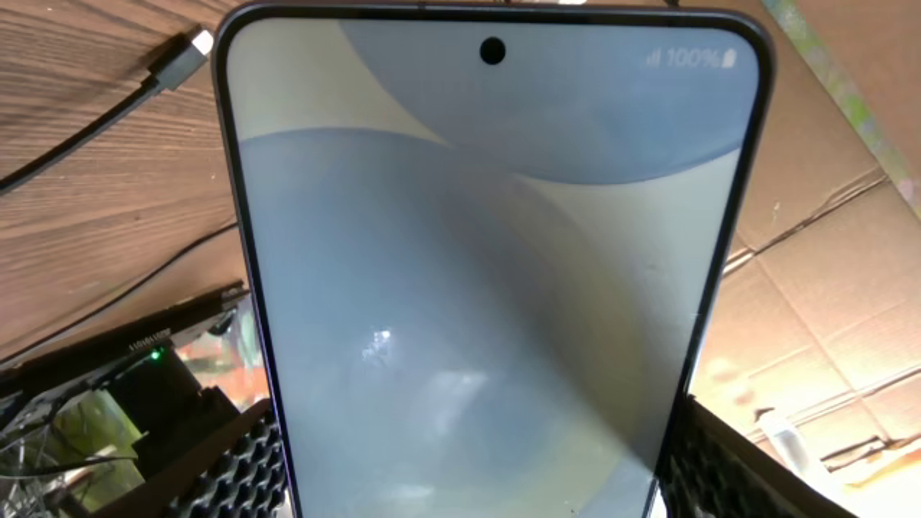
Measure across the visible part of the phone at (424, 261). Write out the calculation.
Real span ≈ 7.4 cm
Edge pixels: (246, 259), (722, 267)
Span in the image = √((722 − 246)² + (267 − 259)²) = 476 px
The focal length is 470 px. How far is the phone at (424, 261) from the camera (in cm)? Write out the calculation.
Distance = focal length × real span / span in the image = 470 × 7.4 / 476 = 7.3 cm
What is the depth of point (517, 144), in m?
0.07
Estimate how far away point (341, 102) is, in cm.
6.3
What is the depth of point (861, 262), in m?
0.76
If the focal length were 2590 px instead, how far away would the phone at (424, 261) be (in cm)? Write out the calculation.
Distance = focal length × real span / span in the image = 2590 × 7.4 / 476 = 40.3 cm
